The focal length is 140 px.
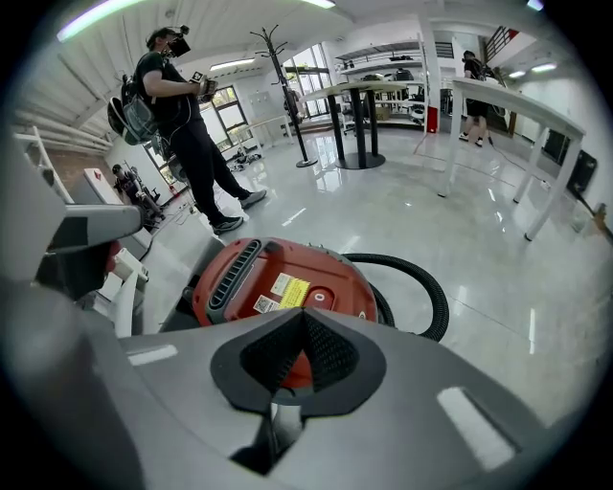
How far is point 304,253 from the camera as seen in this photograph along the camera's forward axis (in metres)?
0.221

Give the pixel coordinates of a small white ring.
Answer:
(319,299)

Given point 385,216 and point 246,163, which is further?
point 246,163

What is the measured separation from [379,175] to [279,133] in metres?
5.156

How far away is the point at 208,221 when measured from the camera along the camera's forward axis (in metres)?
1.401

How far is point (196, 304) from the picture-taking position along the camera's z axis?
7.12 inches

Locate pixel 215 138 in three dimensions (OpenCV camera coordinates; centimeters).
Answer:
(-302.7, -354.3, 377.4)

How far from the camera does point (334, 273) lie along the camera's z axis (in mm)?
187

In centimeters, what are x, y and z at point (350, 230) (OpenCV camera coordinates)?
(24.9, -7.2, 77.7)

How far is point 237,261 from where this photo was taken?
0.172 meters

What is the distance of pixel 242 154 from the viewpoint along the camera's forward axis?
13.563 feet

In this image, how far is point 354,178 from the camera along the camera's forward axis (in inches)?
45.07

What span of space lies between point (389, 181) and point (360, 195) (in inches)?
12.26

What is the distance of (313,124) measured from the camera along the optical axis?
11.859 ft

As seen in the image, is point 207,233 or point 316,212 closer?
point 316,212

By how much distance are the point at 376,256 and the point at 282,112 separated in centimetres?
602.1

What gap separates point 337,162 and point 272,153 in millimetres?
1992

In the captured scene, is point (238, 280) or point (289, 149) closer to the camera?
point (238, 280)
